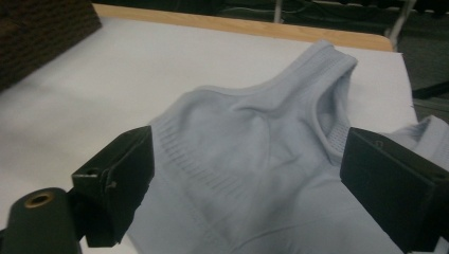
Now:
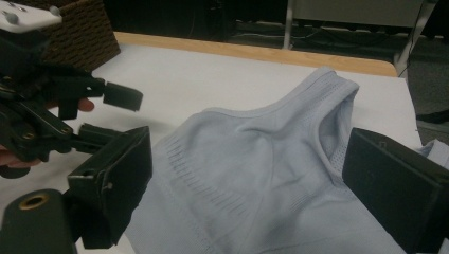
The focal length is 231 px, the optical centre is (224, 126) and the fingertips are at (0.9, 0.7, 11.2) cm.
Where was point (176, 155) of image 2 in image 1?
[168, 136]
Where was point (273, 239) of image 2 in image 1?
[273, 221]
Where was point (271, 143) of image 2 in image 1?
[267, 122]
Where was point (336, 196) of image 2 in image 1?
[334, 175]
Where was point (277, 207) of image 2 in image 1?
[276, 189]
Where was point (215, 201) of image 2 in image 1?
[211, 184]
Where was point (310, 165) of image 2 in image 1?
[308, 144]
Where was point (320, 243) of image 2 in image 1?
[319, 223]
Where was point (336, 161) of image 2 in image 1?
[334, 140]
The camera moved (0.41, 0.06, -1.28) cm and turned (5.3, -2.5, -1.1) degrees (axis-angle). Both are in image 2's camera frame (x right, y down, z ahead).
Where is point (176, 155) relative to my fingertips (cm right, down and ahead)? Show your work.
Same point in image 1: (168, 136)
Lens distortion: small
With the camera's turn undone = (168, 136) rotated by (-5.3, 2.5, 1.1) degrees = (178, 156)
Parallax in x = 178 − 176 = 2 px, too small to triangulate
Depth ≈ 22.8 cm
Right of the camera = (x − centre x) × depth / focal length = (176 − 224) × 22.8 / 231 = -4.7 cm
Down from the camera = (y − centre y) × depth / focal length = (155 − 126) × 22.8 / 231 = 2.9 cm
Offset = (right, down, depth) − fingertips = (-4.7, 2.9, 22.8) − (0.9, 0.7, 11.2) = (-5.6, 2.2, 11.6) cm
Between the fingers? no
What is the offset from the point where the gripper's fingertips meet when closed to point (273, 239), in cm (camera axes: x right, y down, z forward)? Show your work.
Same point in image 1: (273, 221)
Lens distortion: small, but there's too little parallax to triangulate reliably
Depth ≈ 17.2 cm
Right of the camera = (x − centre x) × depth / focal length = (273 − 224) × 17.2 / 231 = 3.6 cm
Down from the camera = (y − centre y) × depth / focal length = (239 − 126) × 17.2 / 231 = 8.4 cm
Offset = (right, down, depth) − fingertips = (3.6, 8.4, 17.2) − (0.9, 0.7, 11.2) = (2.7, 7.7, 6.0) cm
Between the fingers? no
